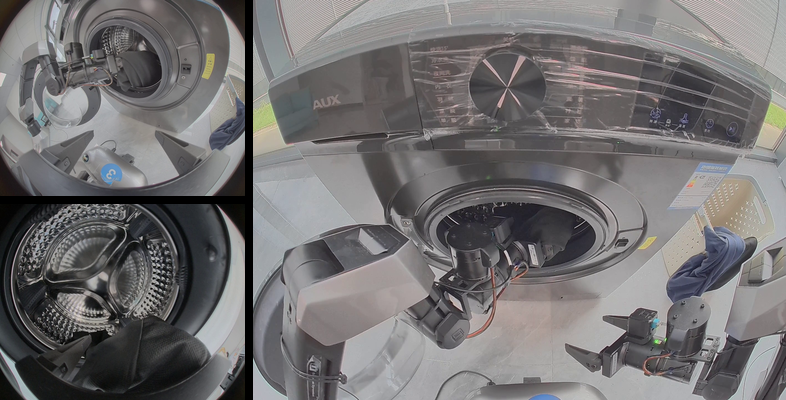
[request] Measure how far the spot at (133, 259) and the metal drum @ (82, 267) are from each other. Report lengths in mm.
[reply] about 205 mm
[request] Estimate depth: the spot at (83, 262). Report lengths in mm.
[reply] about 203 mm
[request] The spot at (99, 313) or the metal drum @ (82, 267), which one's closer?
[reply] the metal drum @ (82, 267)
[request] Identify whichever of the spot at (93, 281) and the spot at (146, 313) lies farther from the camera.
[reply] the spot at (146, 313)
